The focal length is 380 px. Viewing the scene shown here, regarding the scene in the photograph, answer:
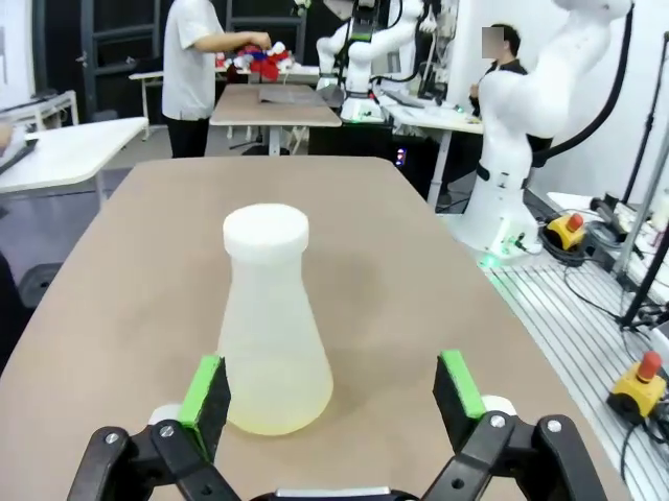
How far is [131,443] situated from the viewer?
88 mm

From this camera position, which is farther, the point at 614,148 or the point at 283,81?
the point at 283,81

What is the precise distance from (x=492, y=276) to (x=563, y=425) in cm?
70.4

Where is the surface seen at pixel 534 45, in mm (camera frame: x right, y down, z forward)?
(1803, -1900, 2673)

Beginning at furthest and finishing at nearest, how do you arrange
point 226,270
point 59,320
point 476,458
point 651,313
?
point 651,313 > point 226,270 > point 59,320 > point 476,458

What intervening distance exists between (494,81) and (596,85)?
228.3 cm

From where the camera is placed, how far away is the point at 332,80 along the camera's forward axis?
232.3cm

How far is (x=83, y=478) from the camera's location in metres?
0.071

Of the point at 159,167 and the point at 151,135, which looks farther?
the point at 151,135

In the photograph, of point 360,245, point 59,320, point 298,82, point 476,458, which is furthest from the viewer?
point 298,82

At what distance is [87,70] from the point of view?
3.830 metres

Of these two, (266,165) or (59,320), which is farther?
(266,165)

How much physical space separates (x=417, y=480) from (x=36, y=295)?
1304 mm

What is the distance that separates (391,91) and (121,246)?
2.254 metres

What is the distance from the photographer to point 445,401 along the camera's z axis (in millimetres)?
125

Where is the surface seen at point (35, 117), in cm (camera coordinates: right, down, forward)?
(-297.7, -139.5, 273.5)

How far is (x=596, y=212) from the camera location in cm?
92.5

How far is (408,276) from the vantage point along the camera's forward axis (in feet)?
1.582

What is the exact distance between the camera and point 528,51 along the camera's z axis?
277.2 centimetres

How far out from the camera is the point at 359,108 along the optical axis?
5.703ft

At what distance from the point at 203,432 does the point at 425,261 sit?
1.460ft

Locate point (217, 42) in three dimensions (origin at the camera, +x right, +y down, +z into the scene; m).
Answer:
(-0.517, -0.964, 1.451)

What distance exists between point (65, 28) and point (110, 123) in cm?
450.1
